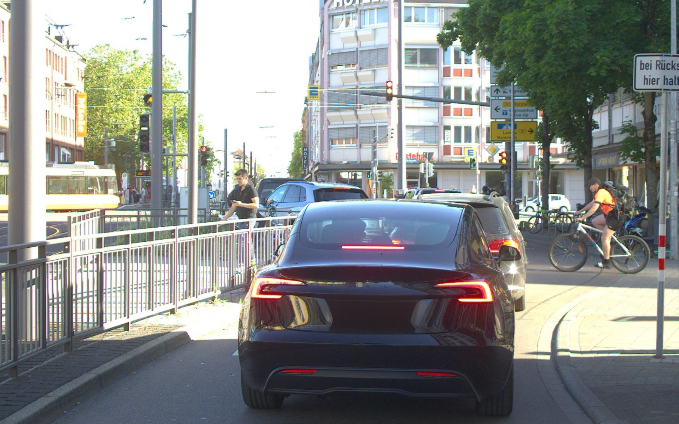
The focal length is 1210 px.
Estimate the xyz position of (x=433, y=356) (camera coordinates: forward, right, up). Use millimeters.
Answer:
(7514, 596, -917)

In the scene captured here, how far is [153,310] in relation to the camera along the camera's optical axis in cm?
1200

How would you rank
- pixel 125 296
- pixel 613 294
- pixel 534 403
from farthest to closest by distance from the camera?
pixel 613 294, pixel 125 296, pixel 534 403

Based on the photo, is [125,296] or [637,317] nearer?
[125,296]

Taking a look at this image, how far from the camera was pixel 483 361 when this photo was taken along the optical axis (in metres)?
7.41

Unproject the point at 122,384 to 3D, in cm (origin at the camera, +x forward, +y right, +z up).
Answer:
(918, -163, -134)

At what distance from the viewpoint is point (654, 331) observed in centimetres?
1288

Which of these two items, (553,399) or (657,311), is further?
(657,311)

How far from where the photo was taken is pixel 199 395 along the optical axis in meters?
8.99

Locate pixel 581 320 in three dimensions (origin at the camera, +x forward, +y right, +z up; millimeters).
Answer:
(13916, 2805, -1284)

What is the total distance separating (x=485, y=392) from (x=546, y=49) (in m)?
23.4

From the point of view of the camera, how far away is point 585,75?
97.8ft

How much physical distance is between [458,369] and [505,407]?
0.74 m

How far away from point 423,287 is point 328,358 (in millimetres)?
738

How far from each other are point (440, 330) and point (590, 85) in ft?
94.1

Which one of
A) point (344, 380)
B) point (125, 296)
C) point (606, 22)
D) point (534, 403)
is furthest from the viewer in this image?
point (606, 22)

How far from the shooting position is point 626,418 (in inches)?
316

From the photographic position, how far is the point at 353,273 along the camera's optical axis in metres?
7.45

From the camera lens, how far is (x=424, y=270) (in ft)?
24.4

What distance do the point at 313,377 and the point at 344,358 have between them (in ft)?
0.75

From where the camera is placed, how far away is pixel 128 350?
1040 cm

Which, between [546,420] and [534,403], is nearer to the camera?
[546,420]

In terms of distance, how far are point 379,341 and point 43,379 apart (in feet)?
8.91
